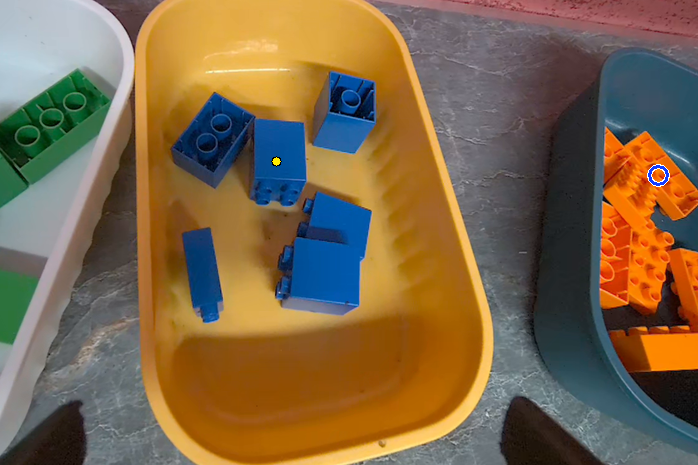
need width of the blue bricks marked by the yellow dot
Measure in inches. The blue bricks marked by the yellow dot has a width of 1.2 inches.
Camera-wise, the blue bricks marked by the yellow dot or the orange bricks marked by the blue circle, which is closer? For the blue bricks marked by the yellow dot versus the orange bricks marked by the blue circle, closer to the camera is the blue bricks.
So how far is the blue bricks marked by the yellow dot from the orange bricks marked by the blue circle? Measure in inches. The segment joining the blue bricks marked by the yellow dot and the orange bricks marked by the blue circle has a length of 12.4 inches.
